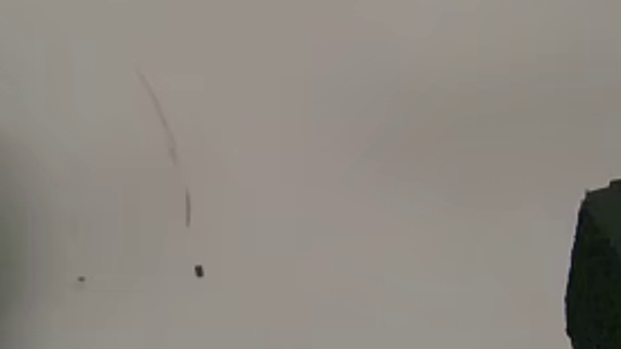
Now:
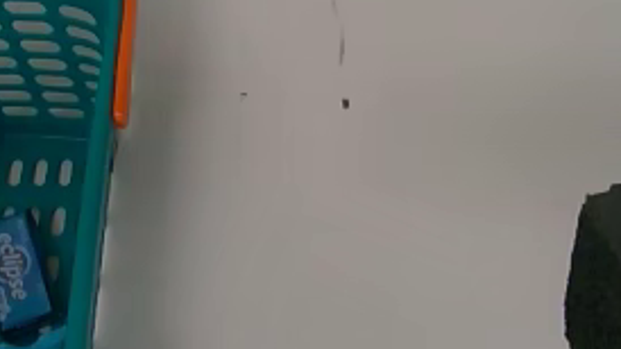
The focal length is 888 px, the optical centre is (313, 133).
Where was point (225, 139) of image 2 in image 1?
[63, 338]
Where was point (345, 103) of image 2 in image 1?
[199, 271]
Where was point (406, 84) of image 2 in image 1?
[264, 238]
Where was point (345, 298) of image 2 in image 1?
out of view
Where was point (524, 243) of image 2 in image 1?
out of view
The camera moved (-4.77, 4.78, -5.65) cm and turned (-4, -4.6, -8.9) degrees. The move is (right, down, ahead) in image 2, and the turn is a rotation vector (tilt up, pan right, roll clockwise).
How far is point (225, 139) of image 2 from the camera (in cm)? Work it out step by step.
Same point in image 1: (63, 338)
Lens distortion: small
Corrected for the turn = (63, 338) rotated by (4, 4.6, 8.9) degrees = (118, 236)
Shift in x = 118 - 225 = -107 px
Pixels from centre = 118 - 313 = -195 px
Depth = (focal length * move right - pixels from centre * move ahead) / shift = (888 * (-4.77) - (-195) * (-5.65)) / (-107) = (-4235.76 - 1101.75) / (-107) = -5337.51 / (-107) = 49.9 cm
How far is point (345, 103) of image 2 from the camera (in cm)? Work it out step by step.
Same point in image 1: (199, 271)
Lens distortion: small
Corrected for the turn = (199, 271) rotated by (4, 4.6, 8.9) degrees = (256, 194)
Shift in y = 194 - 103 = 91 px
Pixels from centre = 194 - 133 = 61 px
Depth = (focal length * move down - pixels from centre * move ahead) / shift = (888 * 4.78 - 61 * (-5.65)) / 91 = (4244.64 - (-344.65)) / 91 = 4589.29 / 91 = 50.4 cm
